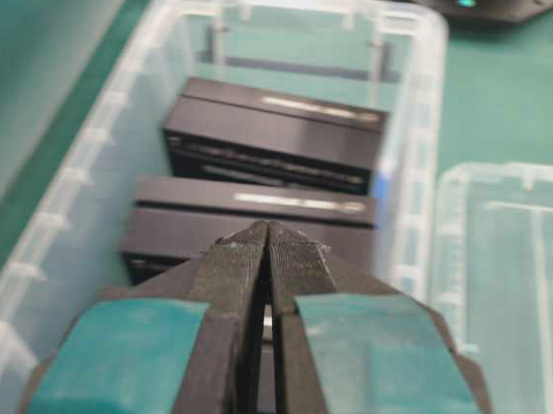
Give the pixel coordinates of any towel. I can't tell, because I don't see any towel.
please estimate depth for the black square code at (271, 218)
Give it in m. I can't answer that: there isn't a black square code in the photo.
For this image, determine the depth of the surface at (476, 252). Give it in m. ~0.476 meters
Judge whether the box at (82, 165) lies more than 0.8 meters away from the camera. nope
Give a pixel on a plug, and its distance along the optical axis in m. There isn't a plug in this view.
